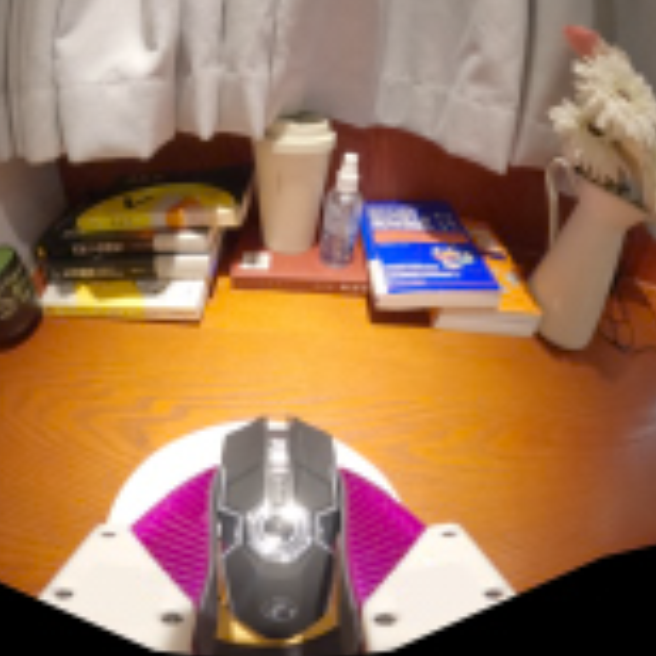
Let me know whether the surface at column 504, row 112 is farther from the camera than 10 cm. yes
Please report the distance between the lens and the surface at column 304, row 411. Report lengths in centimetres. 33.0 cm
I'd like to know the distance between the surface at column 36, row 181 and the surface at column 359, row 40. Report lengths in centimetres. 48.9 cm
In the actual world, the surface at column 504, row 112 is how far from the surface at column 304, row 411 in centimetres? 35.0 cm
the depth at the surface at column 359, row 40 in centimetres? 30.9 cm
what is distance of the surface at column 164, row 193 to the camera
Report lengths in centimetres. 41.8 cm
